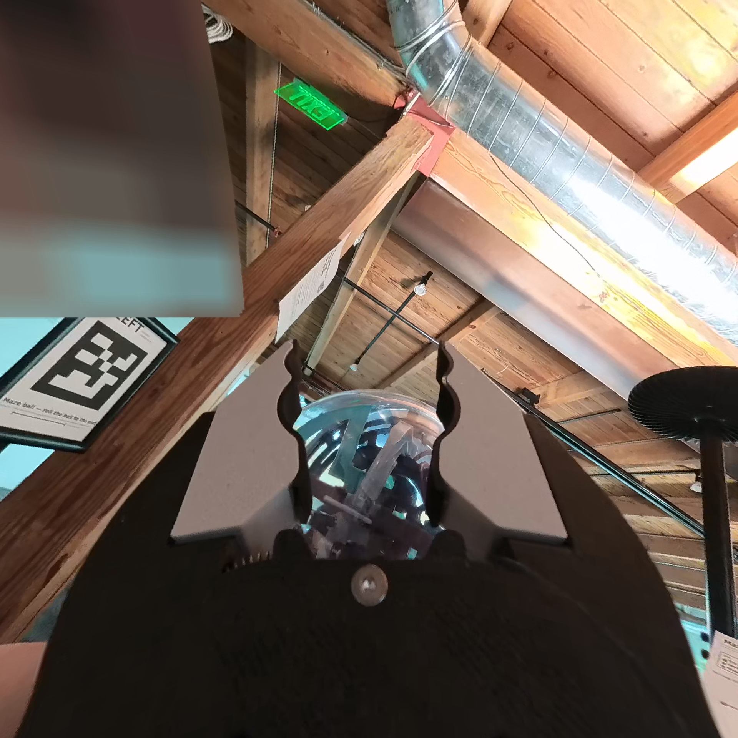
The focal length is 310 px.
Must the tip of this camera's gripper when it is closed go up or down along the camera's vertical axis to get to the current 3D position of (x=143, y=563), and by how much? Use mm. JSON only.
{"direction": "down", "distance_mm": 49}

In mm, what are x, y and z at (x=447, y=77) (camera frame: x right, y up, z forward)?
(319, 1178, 1251)

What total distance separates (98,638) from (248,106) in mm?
3120

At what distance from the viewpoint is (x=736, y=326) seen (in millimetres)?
1460

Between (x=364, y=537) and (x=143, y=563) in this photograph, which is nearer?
(x=143, y=563)

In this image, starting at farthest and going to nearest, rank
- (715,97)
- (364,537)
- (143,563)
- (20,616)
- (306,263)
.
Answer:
(715,97)
(306,263)
(20,616)
(364,537)
(143,563)

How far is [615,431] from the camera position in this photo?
11.698 ft

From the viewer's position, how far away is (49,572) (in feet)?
2.009

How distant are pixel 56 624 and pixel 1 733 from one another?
11.58 inches

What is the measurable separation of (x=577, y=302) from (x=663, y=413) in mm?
1088

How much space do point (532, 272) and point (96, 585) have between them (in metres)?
2.145

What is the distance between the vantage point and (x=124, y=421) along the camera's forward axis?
0.741 meters

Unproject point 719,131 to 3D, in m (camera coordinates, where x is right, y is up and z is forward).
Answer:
(1.557, 1.057, 1.376)

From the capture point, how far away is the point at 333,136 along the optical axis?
95.76 inches

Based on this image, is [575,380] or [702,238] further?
[575,380]

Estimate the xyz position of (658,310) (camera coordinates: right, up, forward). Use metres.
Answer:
(1.679, 0.340, 1.795)

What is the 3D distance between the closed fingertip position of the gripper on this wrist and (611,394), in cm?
390.2

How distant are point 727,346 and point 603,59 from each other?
1711mm

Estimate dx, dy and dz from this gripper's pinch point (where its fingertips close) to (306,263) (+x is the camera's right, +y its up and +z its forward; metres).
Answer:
(-0.218, 0.354, 0.926)

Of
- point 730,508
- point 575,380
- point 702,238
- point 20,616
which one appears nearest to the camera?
point 20,616

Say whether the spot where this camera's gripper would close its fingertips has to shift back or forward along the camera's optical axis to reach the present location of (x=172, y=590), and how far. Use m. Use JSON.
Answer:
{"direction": "back", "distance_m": 0.101}

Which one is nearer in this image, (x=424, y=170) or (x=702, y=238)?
(x=702, y=238)

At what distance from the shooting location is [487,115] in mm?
1288

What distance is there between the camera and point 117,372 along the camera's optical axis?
0.651 m

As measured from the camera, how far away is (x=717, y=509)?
2.772 feet

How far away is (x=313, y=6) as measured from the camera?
61.47 inches

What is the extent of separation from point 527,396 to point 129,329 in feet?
11.863
